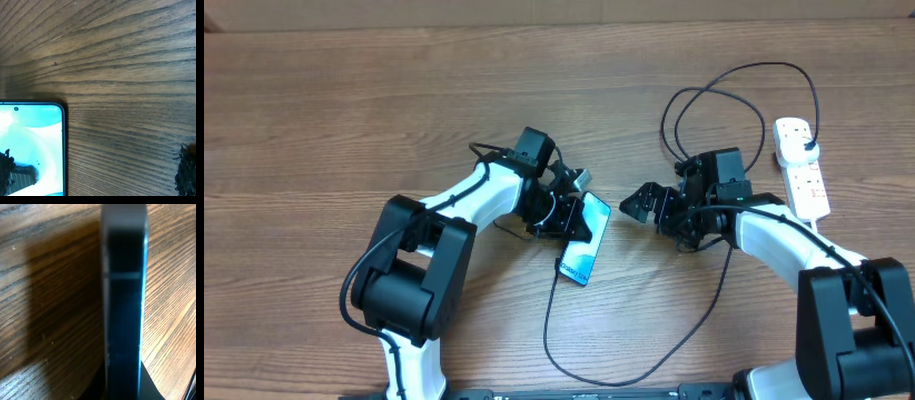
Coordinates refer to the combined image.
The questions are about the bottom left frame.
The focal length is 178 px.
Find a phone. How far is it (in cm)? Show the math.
Location: (125, 302)
Opposite edges: (103, 302), (144, 302)
Size in pixels = 144 - 103 = 41 px
Real size ~ 1.1 cm
Distance = focal length * real size / size in pixels = 178 * 1.1 / 41 = 4.8 cm
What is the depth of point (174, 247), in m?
0.143
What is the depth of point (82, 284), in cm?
9.2
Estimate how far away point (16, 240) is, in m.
0.066
